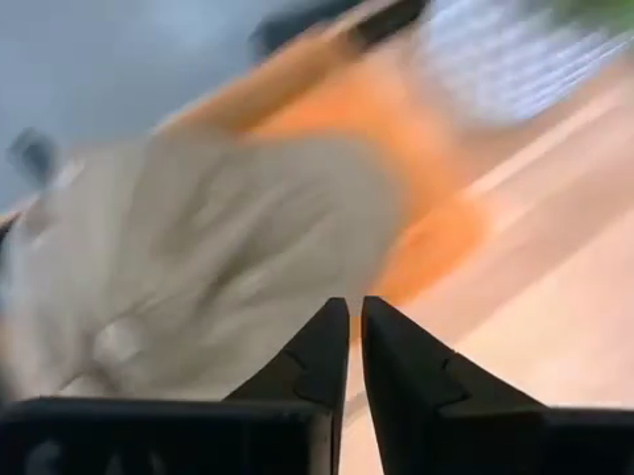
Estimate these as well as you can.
Q1. Does the camera see the spot at 377,360 from a shorter distance than the spot at 382,126? Answer yes or no.
A1. Yes

Q2. Now find how far the spot at 382,126 is from the spot at 377,360.
A2. 11.9 in

Q3. Camera-to-spot at 485,342 range?
A3. 13.1 in

